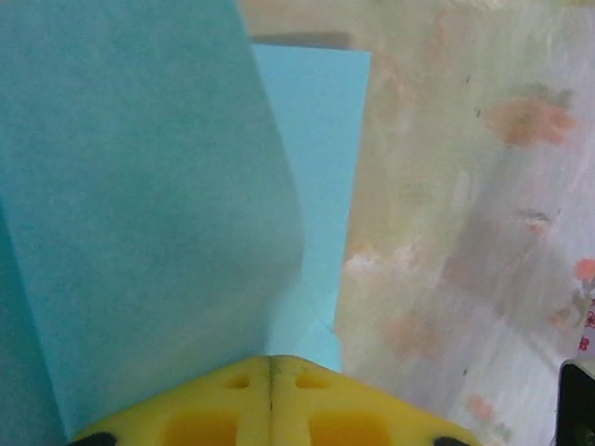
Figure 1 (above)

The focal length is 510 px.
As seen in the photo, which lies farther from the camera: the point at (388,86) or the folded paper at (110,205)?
point at (388,86)

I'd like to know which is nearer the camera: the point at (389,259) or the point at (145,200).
point at (145,200)

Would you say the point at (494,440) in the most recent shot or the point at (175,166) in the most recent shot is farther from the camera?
point at (494,440) in the most recent shot

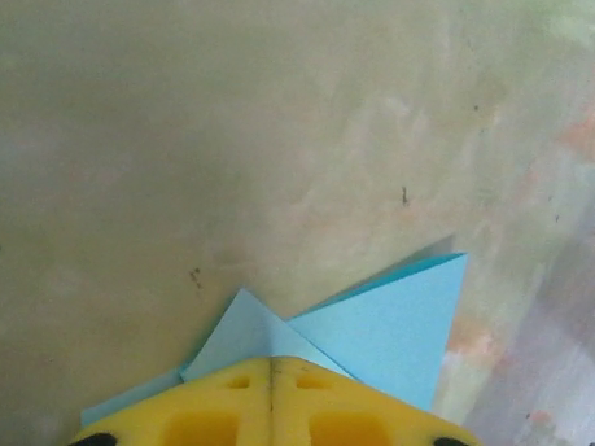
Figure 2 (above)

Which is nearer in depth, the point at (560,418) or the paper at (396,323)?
paper at (396,323)

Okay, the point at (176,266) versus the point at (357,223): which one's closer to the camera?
point at (176,266)

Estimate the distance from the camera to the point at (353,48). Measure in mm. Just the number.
84

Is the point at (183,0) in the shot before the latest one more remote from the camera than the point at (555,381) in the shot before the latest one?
No.

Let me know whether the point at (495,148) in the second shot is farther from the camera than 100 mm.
Yes.

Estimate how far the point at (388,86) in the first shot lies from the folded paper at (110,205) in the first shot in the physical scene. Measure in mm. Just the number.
70

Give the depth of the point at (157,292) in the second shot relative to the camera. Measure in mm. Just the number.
72

